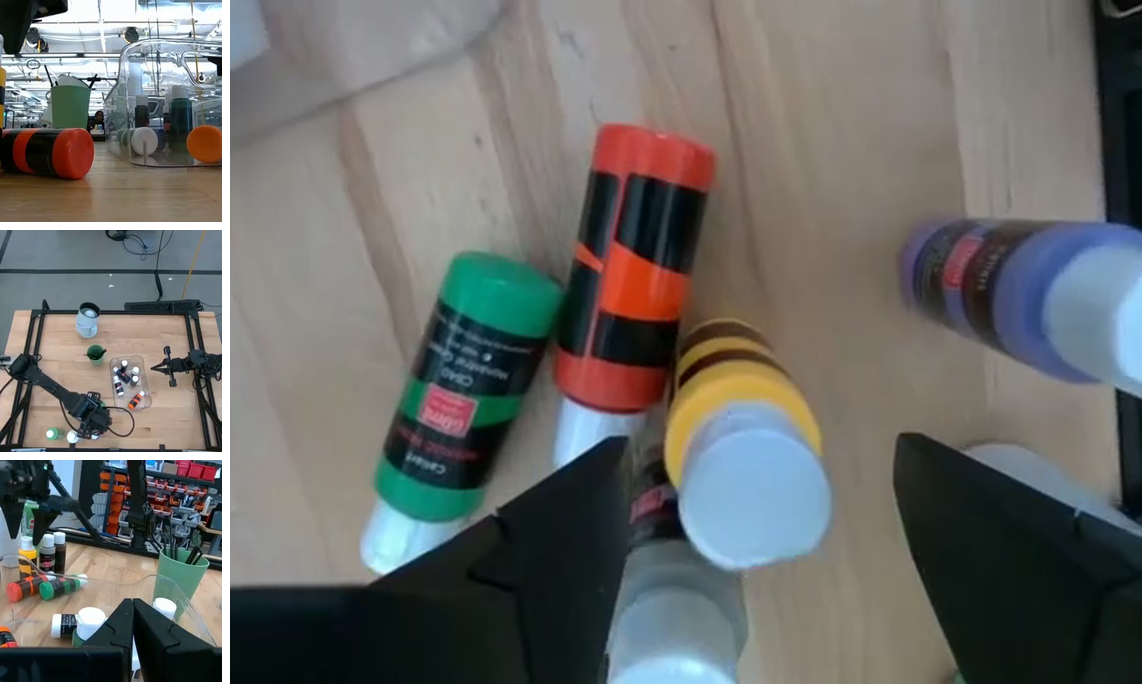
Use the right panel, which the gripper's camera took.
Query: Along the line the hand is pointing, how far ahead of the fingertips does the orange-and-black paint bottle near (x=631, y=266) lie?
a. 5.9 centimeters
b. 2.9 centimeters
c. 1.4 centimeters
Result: a.
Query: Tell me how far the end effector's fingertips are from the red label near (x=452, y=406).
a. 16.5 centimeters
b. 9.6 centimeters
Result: b.
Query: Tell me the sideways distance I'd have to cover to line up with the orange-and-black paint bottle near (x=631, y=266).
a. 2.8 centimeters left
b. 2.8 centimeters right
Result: a.
